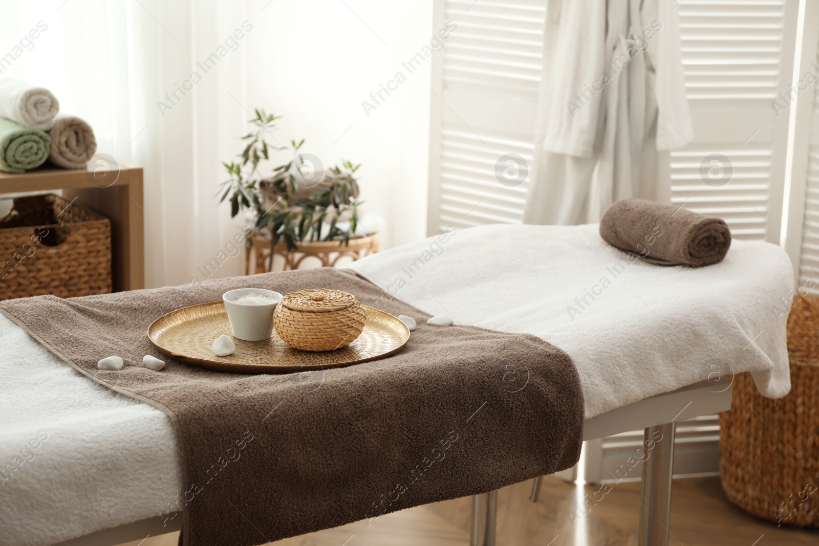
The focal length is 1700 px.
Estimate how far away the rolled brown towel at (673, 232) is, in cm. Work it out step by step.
Opposite edges: (601, 218), (727, 252)
Actual size ~ 20.7 cm
Size in the image = sqrt((727 - 601)**2 + (252 - 218)**2) = 131 px
Distance = focal length * actual size / size in the image = 1700 * 20.7 / 131 = 268.6 cm
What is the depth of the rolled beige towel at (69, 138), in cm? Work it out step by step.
Opposite edges: (72, 115), (72, 168)
Actual size ~ 9.8 cm
Size in the image = 168 - 115 = 53 px
Distance = focal length * actual size / size in the image = 1700 * 9.8 / 53 = 314.3 cm
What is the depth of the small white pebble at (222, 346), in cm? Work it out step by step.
Opposite edges: (211, 346), (235, 346)
Actual size ~ 3.3 cm
Size in the image = 235 - 211 = 24 px
Distance = focal length * actual size / size in the image = 1700 * 3.3 / 24 = 233.8 cm
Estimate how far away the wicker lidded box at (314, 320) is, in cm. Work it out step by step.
Opposite edges: (273, 318), (366, 318)
Actual size ~ 12.9 cm
Size in the image = 366 - 273 = 93 px
Distance = focal length * actual size / size in the image = 1700 * 12.9 / 93 = 235.8 cm
